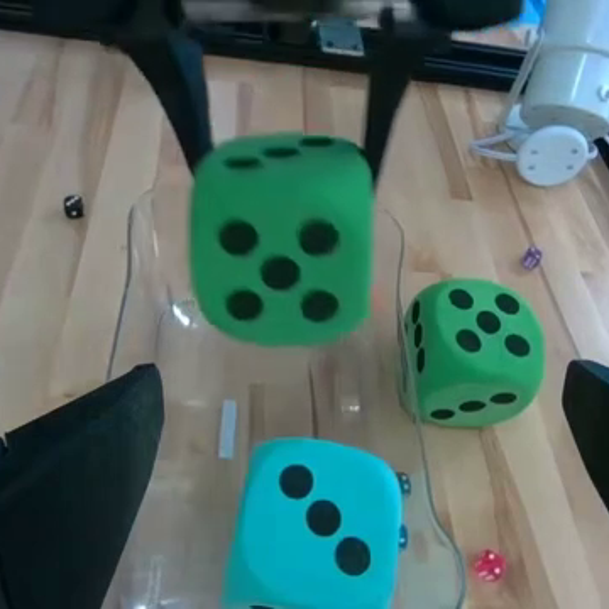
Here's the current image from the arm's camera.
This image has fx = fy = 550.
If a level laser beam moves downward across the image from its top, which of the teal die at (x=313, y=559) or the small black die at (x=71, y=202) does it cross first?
The small black die
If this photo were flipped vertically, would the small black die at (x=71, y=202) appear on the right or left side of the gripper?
Left
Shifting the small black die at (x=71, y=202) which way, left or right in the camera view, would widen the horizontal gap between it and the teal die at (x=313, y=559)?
Left
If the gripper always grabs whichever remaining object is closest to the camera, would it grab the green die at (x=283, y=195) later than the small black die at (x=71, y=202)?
No
